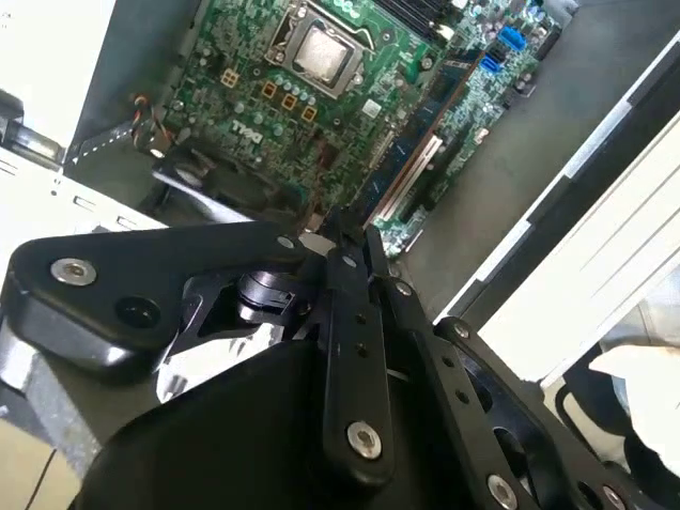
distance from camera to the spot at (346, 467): 5.8 centimetres.
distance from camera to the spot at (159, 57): 29.2 centimetres.
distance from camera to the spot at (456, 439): 7.0 centimetres.
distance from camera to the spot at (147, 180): 26.7 centimetres.
